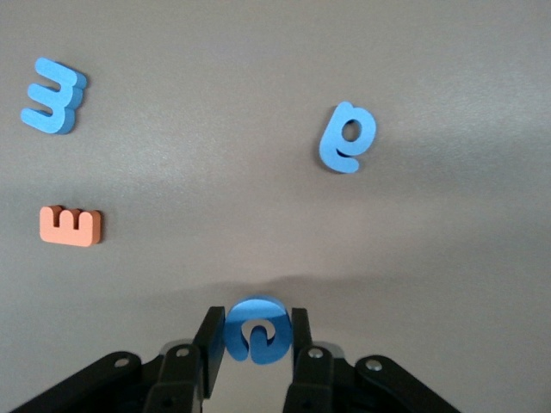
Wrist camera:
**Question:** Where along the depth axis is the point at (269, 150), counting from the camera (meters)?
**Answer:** Depth: 0.180 meters.

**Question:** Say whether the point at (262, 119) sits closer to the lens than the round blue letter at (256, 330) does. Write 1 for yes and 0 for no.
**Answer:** 0

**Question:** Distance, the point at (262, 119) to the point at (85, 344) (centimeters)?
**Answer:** Around 17.3 centimeters.

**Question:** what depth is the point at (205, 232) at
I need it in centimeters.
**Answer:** It's 18.9 centimeters away.

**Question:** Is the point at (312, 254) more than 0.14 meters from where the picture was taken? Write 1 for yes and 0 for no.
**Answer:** 1

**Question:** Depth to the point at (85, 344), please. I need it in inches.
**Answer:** Estimated at 8.0 inches.

